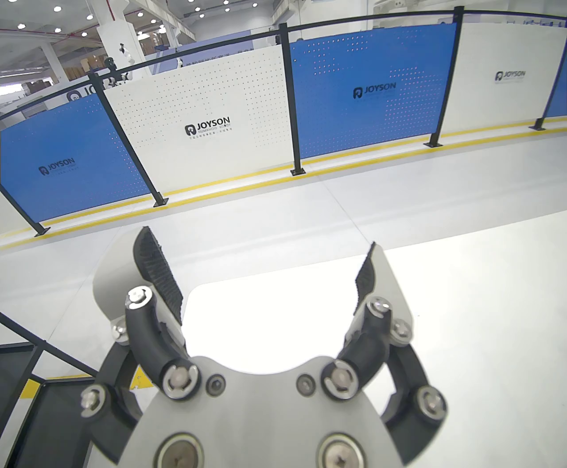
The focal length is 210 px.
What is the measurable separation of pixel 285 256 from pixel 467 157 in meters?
1.95

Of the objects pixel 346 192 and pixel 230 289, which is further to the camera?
pixel 346 192

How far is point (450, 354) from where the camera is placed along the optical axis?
0.962 ft

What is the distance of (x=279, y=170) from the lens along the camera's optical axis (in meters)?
2.19

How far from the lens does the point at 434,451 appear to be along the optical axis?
0.22m

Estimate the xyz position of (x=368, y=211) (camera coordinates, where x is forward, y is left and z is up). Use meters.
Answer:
(1.539, -0.736, 0.186)

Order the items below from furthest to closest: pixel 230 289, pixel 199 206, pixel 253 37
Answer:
pixel 199 206
pixel 253 37
pixel 230 289

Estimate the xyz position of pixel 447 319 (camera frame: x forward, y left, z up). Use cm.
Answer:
(33.1, -29.5, -13.6)

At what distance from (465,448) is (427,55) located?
2.54 m

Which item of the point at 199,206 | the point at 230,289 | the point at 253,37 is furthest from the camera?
the point at 199,206

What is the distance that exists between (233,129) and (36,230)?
8.177ft

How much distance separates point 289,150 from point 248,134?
42.5 cm

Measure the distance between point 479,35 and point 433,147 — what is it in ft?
3.25

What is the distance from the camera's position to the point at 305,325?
14.52 inches

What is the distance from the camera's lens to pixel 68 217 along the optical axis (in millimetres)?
2352

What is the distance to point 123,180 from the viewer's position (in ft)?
6.87

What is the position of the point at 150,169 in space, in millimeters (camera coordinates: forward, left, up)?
(2045, 1155, 662)

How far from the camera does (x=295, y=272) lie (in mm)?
462

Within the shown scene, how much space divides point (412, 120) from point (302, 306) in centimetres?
244.1

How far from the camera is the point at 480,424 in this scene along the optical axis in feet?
0.74

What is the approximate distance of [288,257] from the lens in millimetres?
1378

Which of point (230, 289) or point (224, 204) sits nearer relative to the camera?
point (230, 289)

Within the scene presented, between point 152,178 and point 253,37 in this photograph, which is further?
point 152,178
